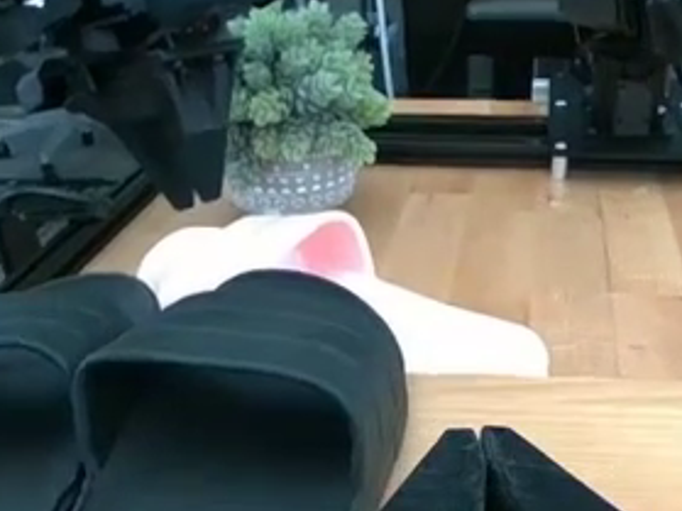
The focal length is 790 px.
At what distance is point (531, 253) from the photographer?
0.511 metres

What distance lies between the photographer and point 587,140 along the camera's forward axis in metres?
0.619

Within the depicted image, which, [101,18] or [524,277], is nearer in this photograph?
[101,18]

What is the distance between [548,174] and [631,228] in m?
0.107

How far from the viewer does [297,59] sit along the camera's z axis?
1.664ft

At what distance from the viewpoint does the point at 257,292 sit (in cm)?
30.3

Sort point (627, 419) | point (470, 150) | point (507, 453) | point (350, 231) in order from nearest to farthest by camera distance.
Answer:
point (507, 453) → point (627, 419) → point (350, 231) → point (470, 150)

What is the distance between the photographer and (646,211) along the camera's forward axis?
55.3 centimetres

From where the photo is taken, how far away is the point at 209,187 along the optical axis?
1.389 ft

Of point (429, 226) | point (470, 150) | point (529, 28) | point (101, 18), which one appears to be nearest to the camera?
point (101, 18)

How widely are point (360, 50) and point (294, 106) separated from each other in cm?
8.1

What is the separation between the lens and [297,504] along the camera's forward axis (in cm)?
23.8

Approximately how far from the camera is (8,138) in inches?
132.10

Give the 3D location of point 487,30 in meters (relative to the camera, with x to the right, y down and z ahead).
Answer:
(0.170, -0.256, 0.920)

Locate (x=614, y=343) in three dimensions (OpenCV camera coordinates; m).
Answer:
(0.149, 0.048, 0.416)

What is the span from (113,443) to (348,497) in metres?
0.077

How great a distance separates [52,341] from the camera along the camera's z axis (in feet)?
0.829

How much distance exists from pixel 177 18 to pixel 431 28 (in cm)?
64.6

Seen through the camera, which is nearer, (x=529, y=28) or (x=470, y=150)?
(x=470, y=150)

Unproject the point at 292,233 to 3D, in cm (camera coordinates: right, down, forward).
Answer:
(-2.5, -1.1, 42.5)

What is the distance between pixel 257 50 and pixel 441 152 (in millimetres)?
204

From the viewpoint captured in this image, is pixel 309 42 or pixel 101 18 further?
pixel 309 42

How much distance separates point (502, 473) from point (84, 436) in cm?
18.8
